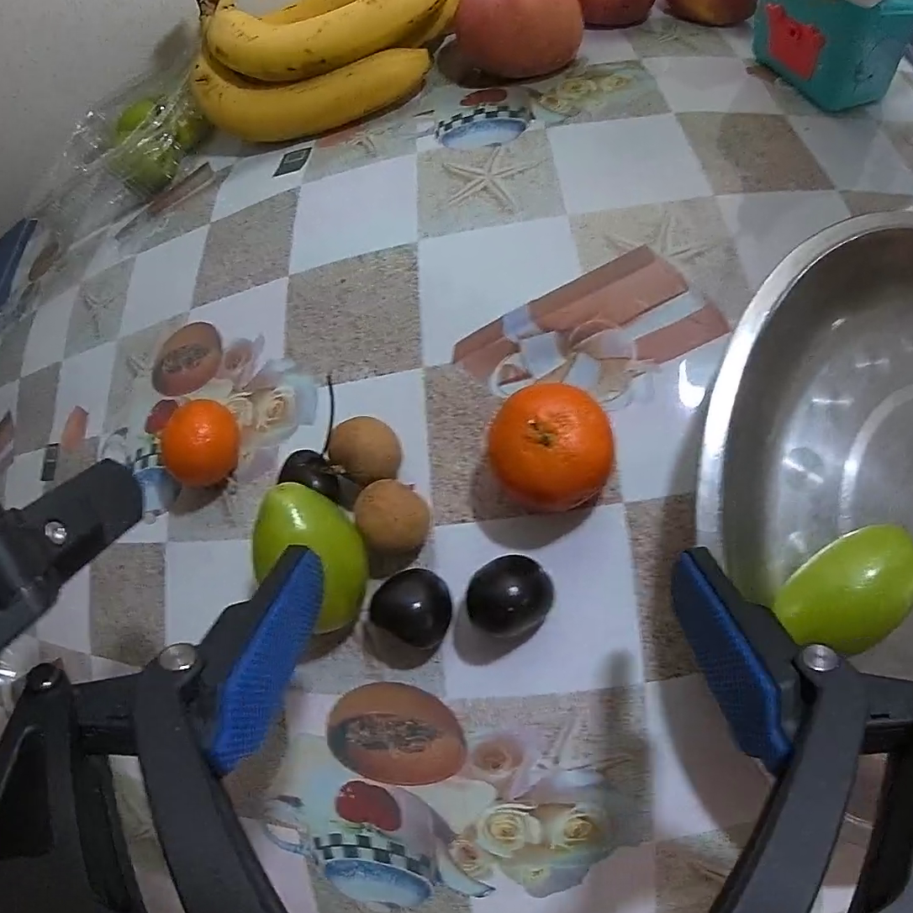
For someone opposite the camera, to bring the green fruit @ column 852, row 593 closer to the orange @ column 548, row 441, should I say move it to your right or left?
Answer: right
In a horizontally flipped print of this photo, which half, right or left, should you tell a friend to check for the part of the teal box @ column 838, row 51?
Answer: left
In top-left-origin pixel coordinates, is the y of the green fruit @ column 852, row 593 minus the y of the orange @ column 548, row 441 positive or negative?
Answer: positive
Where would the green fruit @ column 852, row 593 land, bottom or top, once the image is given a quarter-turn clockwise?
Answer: bottom
